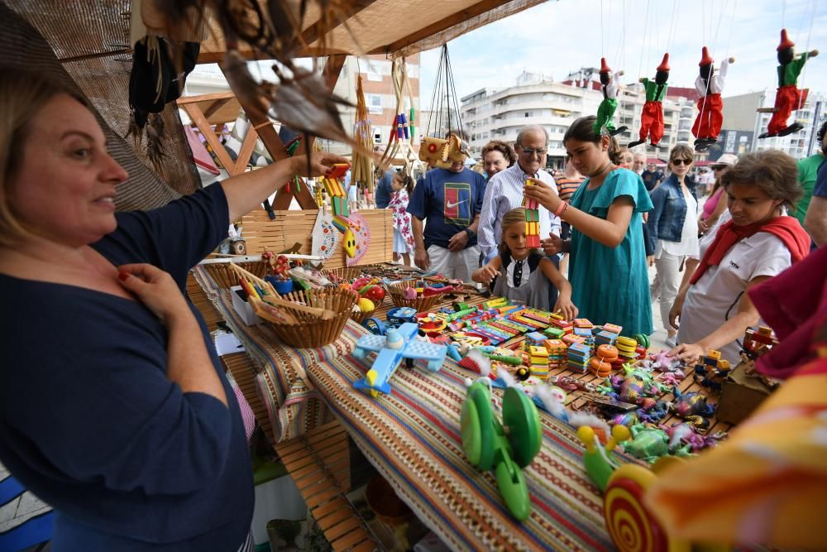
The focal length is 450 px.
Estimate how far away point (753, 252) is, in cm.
108.9
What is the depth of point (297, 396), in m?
0.847
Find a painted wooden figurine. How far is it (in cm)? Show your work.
Pixel: (787, 88)
Endpoints: (780, 135), (786, 29)
Size in the image = √((786 − 780)² + (135 − 29)²) = 106 px
Physical size ≈ 30.7 cm
Depth = focal length × physical size ÷ size in the image = 450 × 30.7 ÷ 106 = 130.3 cm
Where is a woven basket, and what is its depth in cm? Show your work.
Pixel: (298, 311)
Endpoints: (230, 266), (344, 324)
Size in the image = √((344 − 230)² + (324 − 266)²) = 128 px
Physical size ≈ 26.2 cm
Depth = focal length × physical size ÷ size in the image = 450 × 26.2 ÷ 128 = 92.1 cm
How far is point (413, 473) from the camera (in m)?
0.620
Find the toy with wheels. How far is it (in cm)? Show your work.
Pixel: (502, 441)
Endpoints: (484, 378), (525, 519)
Size in the image = √((525 − 484)² + (519 − 378)²) = 147 px
Physical size ≈ 19.2 cm
Depth = focal length × physical size ÷ size in the image = 450 × 19.2 ÷ 147 = 58.8 cm
